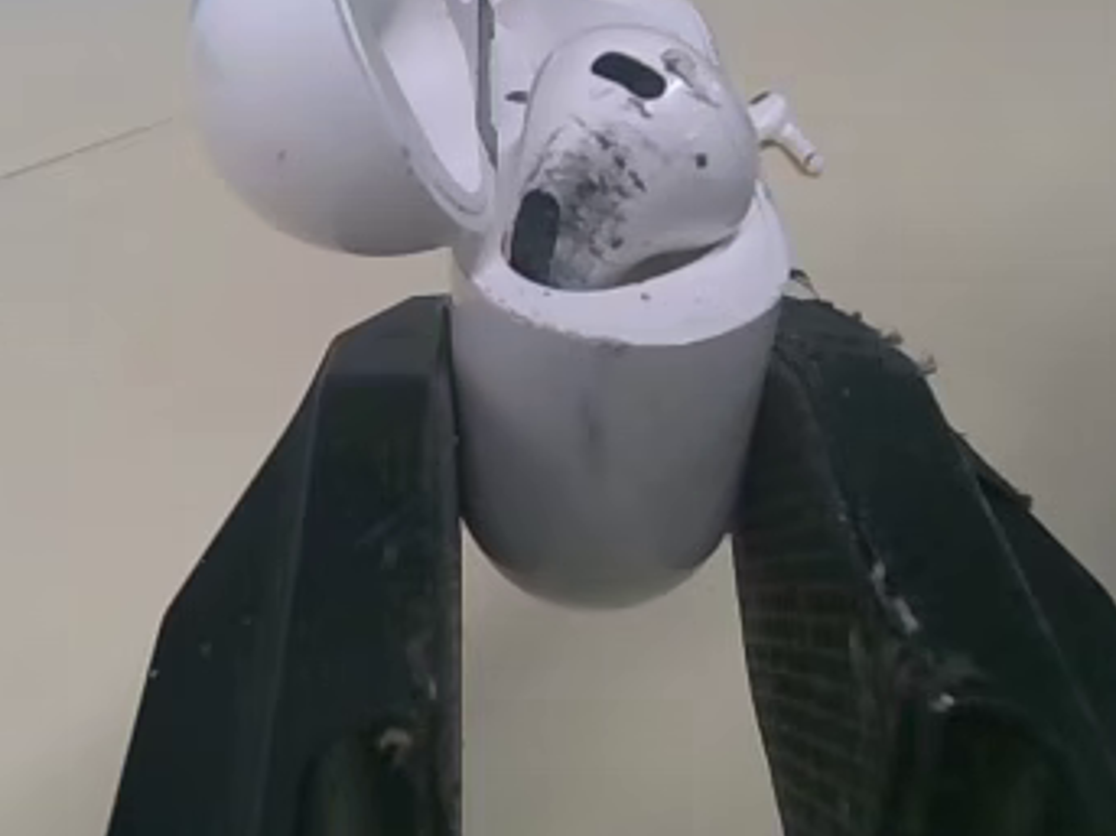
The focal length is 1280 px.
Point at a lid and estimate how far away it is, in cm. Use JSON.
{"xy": [343, 4], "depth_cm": 6.7}
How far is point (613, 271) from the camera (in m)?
0.073
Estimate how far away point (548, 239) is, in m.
0.073
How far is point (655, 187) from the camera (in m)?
0.071
